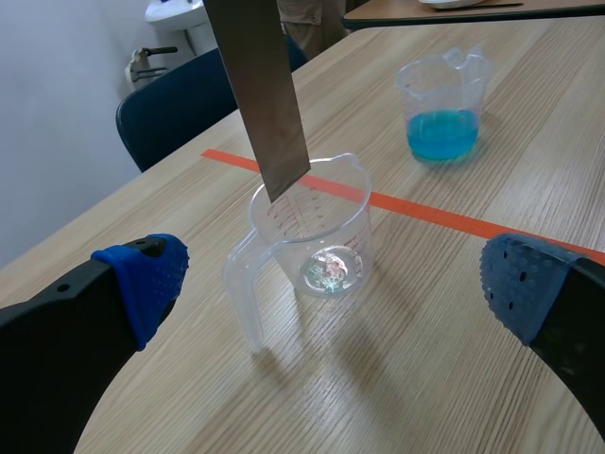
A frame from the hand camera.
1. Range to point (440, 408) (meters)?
0.230 meters
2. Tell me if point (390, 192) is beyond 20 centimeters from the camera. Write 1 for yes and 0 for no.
1
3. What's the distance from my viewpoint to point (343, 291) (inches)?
12.0 inches
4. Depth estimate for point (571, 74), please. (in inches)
18.8 inches
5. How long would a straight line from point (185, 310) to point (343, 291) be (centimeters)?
15.0 centimeters
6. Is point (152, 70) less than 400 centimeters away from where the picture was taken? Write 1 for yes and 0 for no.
1
